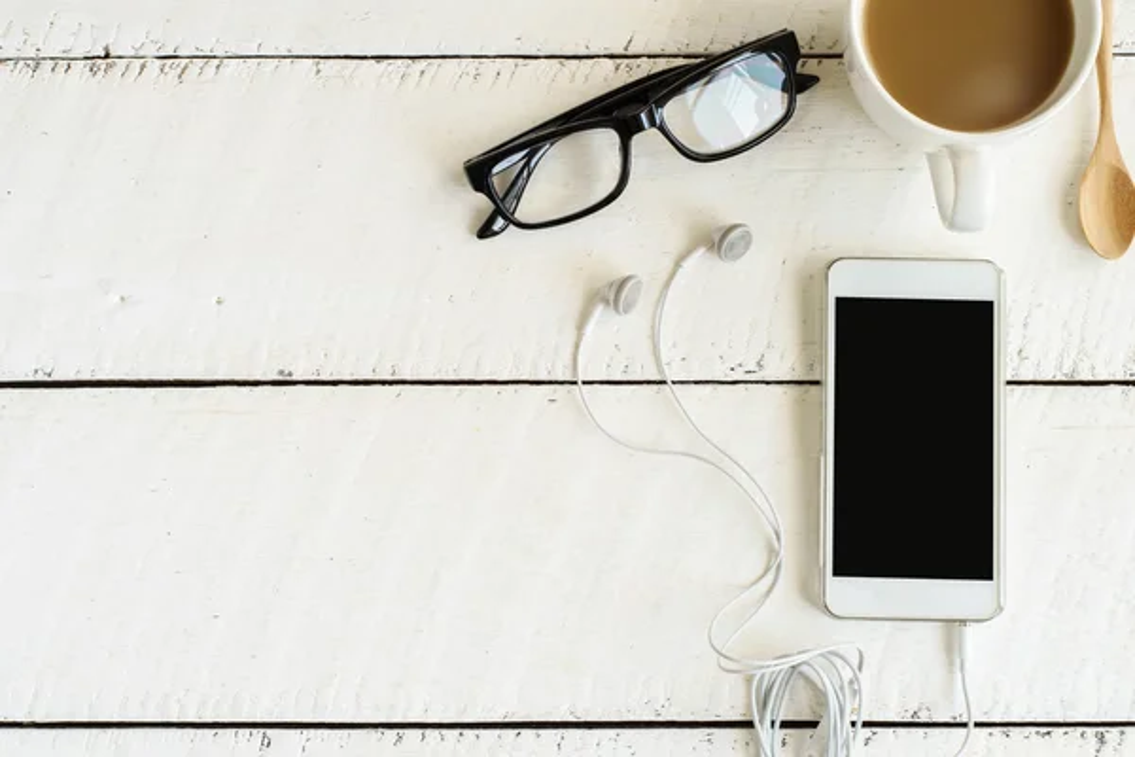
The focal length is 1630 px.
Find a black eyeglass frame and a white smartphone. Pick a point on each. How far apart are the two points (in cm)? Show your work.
Black eyeglass frame: pixel (627, 123), depth ≈ 61.6 cm
White smartphone: pixel (912, 441), depth ≈ 62.8 cm
Gap in the image plane ≈ 16.4 cm
Depth gap = 62.8 − 61.6 = 1.2 cm
Distance = √(gap in the image plane² + depth gap²) = √(16.4² + 1.2²) = 16.4 cm
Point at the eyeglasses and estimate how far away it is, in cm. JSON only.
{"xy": [613, 118], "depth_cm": 61.6}
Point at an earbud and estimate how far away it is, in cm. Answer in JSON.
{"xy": [725, 245], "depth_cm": 62.7}
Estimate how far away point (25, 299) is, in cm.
64.4
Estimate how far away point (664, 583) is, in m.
0.639
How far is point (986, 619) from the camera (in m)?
0.627
